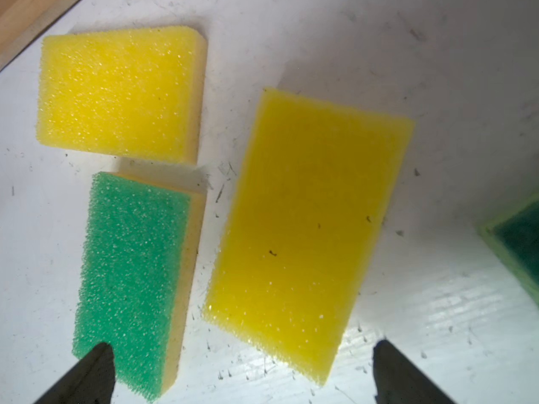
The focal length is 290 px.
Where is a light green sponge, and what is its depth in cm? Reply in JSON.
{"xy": [136, 277], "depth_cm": 16.8}
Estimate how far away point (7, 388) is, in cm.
24.9
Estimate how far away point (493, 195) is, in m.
0.12
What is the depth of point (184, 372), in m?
0.18
